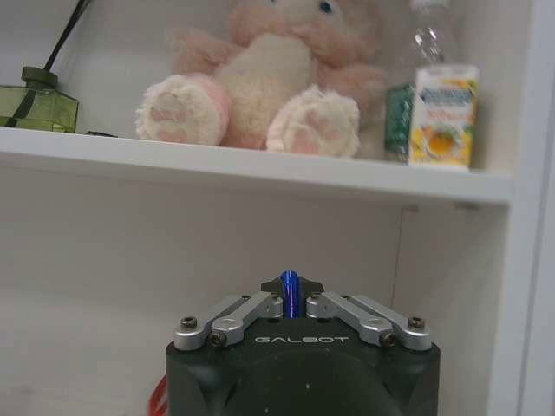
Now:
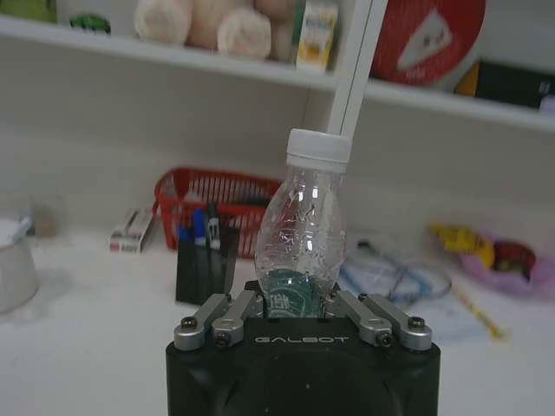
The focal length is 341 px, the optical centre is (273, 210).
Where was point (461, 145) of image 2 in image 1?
out of view
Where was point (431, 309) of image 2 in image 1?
out of view
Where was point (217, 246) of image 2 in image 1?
out of view
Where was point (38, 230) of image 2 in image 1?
out of view
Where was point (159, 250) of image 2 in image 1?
out of view
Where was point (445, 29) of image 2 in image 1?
out of view
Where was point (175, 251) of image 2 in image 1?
out of view
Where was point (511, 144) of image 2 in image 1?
out of view
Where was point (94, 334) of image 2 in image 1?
out of view
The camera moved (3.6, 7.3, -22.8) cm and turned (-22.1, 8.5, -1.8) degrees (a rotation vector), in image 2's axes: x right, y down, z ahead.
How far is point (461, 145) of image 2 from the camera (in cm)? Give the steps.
In image 1: out of view, so can't triangulate
Estimated depth: about 73.0 cm
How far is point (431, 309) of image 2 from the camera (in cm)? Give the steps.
In image 1: out of view, so can't triangulate
Estimated depth: about 56.8 cm
